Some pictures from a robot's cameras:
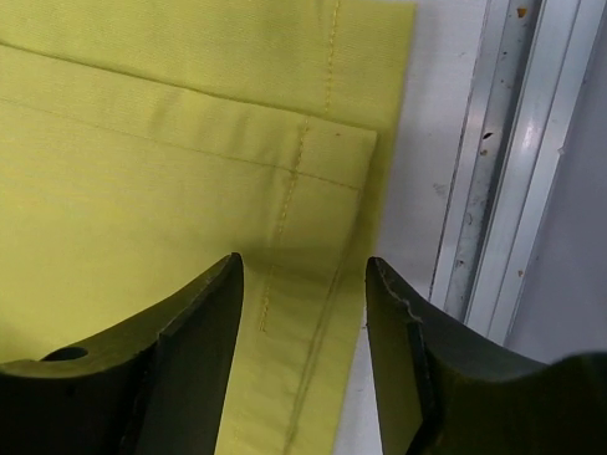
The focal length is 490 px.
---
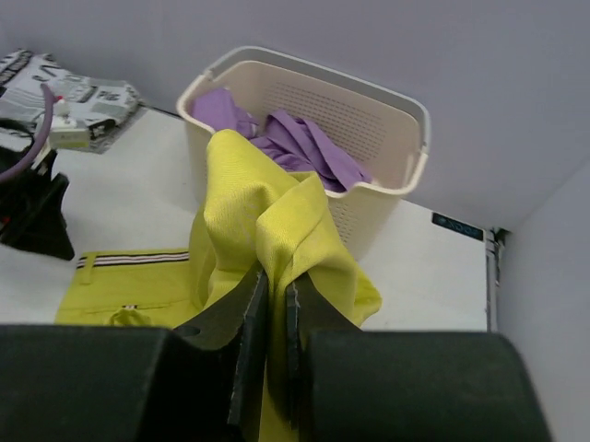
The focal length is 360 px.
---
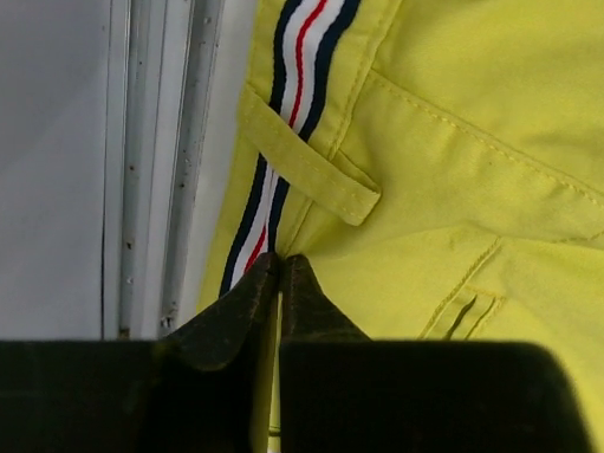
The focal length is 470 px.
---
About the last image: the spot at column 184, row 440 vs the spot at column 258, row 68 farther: The spot at column 258, row 68
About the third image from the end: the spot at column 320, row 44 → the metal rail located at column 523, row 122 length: 7.0cm
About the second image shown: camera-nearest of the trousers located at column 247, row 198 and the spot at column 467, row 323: The trousers located at column 247, row 198
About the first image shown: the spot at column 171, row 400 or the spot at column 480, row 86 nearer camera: The spot at column 171, row 400
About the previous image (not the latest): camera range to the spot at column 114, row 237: 58.9cm
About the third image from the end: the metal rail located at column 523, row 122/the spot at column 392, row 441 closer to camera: The spot at column 392, row 441
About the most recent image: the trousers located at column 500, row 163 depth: 13.0cm
